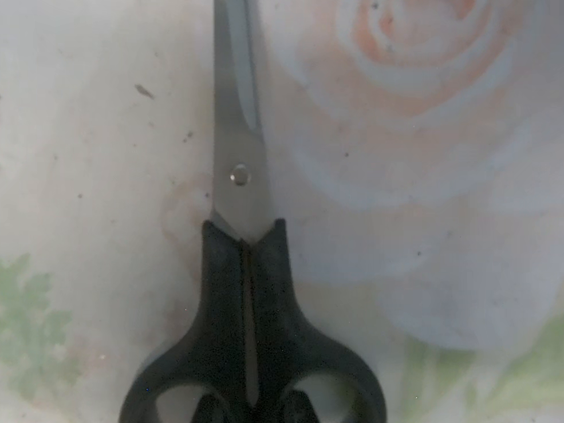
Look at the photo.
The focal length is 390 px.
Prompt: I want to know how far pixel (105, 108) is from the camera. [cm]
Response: 8 cm.

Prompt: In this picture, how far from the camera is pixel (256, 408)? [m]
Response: 0.09 m.

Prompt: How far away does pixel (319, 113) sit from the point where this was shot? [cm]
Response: 9 cm.

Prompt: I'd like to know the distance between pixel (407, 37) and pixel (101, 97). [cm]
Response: 7 cm.

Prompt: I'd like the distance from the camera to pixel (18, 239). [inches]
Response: 3 in.

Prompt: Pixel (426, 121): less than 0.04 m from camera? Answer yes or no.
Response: No.

